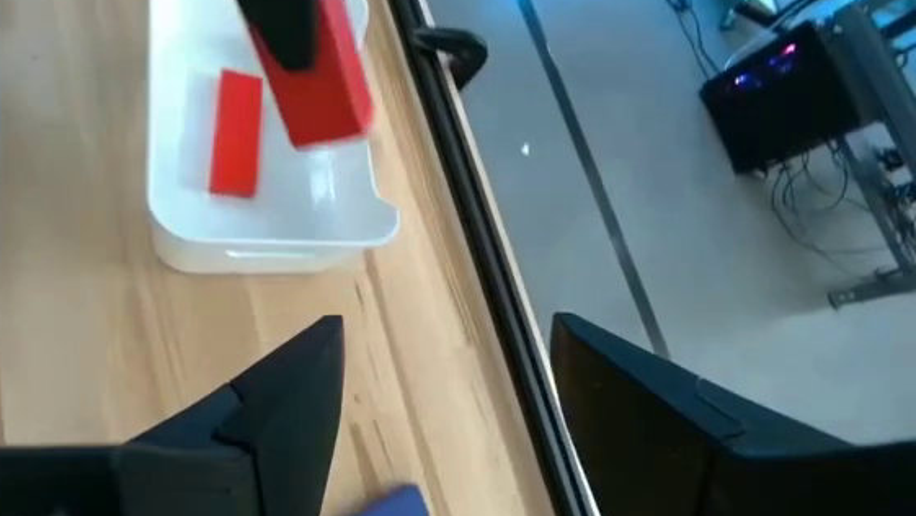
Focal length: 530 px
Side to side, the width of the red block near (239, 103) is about 3 cm.
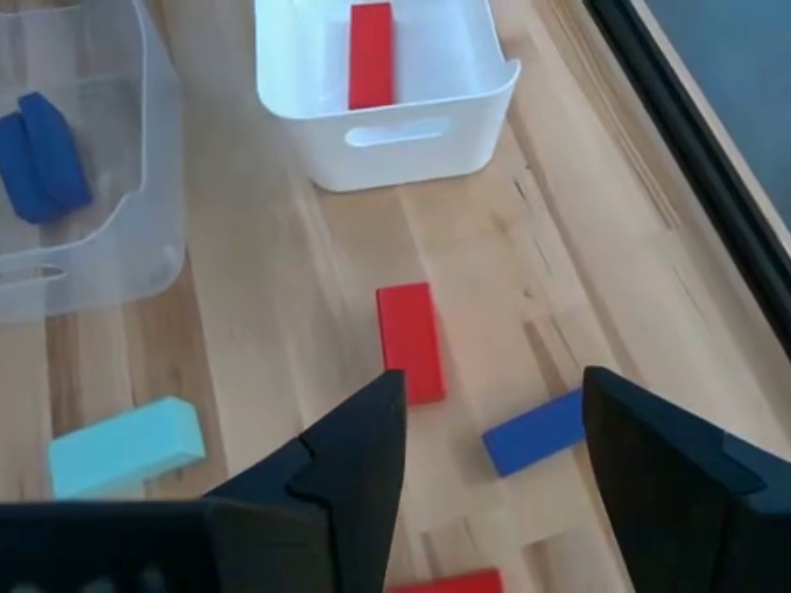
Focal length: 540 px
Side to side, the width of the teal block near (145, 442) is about 3 cm.
